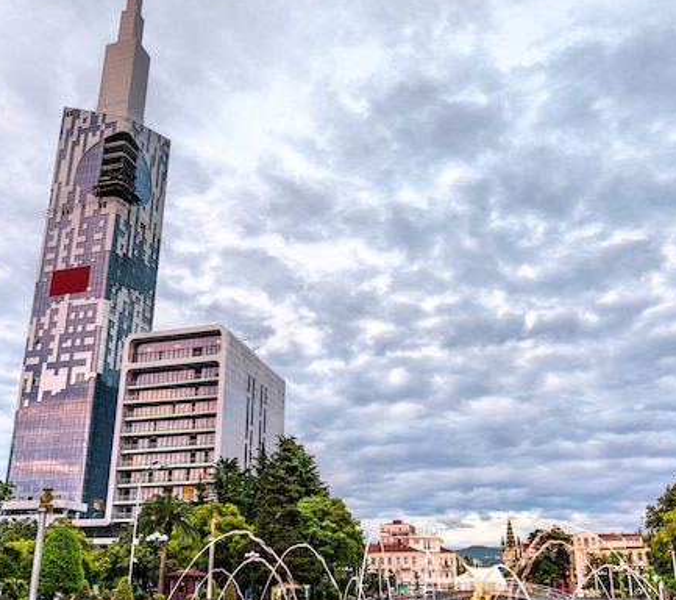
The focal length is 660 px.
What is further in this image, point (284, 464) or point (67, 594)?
point (284, 464)

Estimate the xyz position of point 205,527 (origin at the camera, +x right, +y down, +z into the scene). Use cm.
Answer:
(-1067, 1838, 5245)

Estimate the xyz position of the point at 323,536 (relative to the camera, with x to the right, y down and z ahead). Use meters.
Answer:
(-1.19, 19.59, 53.89)

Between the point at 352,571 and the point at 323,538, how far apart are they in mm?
14716

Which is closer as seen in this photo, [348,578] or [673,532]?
[673,532]

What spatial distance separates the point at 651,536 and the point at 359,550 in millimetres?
26864

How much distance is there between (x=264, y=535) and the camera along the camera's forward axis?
5113cm

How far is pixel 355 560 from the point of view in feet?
196

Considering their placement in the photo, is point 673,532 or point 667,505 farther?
point 667,505

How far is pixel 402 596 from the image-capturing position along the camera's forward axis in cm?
7729

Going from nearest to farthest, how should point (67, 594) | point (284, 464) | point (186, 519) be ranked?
point (67, 594) < point (186, 519) < point (284, 464)

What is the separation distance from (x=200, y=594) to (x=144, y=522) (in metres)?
8.02

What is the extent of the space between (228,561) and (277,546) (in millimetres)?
3814

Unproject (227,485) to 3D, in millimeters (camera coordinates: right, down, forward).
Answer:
(-10887, 18324, 64208)

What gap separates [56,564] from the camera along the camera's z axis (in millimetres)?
32352

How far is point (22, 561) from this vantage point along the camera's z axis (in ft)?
130

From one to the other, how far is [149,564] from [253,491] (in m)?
14.3

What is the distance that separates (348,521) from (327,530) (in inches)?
163

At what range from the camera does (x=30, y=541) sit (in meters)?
44.4

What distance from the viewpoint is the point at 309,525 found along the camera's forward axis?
177ft

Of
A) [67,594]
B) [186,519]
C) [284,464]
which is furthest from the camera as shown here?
[284,464]

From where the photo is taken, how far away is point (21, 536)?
56.1 m

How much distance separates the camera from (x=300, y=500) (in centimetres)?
5703
